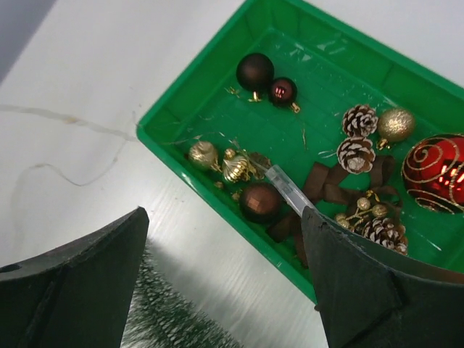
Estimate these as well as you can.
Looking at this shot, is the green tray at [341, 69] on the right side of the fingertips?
Yes.

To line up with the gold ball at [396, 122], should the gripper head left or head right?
Right.

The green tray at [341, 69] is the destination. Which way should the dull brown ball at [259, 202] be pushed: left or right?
Right.

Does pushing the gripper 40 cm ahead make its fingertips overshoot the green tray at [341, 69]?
Yes.

